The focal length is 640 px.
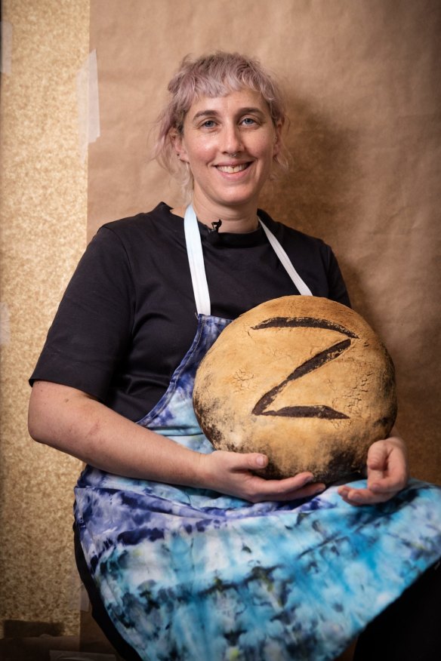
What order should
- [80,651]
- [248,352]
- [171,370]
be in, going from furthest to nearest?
1. [80,651]
2. [171,370]
3. [248,352]

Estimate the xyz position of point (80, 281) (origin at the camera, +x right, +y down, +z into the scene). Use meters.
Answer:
(-0.29, -0.10, 1.31)

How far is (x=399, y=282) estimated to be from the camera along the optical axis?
194cm

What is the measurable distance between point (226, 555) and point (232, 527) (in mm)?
46

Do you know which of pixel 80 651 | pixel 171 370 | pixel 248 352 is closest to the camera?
pixel 248 352

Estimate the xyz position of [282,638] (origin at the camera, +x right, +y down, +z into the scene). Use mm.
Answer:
(94, 466, 960)

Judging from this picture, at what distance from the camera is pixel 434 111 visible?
1901 mm

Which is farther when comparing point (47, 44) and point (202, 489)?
point (47, 44)

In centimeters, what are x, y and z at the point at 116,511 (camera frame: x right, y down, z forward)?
(-19, 32, 113)

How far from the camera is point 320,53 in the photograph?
1.87 meters

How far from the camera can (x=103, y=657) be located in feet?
5.57

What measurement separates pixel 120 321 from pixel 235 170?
18.0 inches

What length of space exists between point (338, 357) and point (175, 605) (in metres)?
0.48

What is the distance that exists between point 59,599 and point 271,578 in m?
1.04

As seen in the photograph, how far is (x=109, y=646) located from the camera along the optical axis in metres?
1.75

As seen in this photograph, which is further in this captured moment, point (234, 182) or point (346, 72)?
point (346, 72)

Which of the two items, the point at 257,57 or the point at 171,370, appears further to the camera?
the point at 257,57

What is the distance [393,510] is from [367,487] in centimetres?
7

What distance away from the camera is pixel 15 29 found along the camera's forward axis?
5.74 ft

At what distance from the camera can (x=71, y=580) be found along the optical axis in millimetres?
1786

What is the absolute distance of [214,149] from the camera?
1.45 m

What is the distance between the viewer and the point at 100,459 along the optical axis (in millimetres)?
1172

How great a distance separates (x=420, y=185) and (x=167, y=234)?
0.88 metres
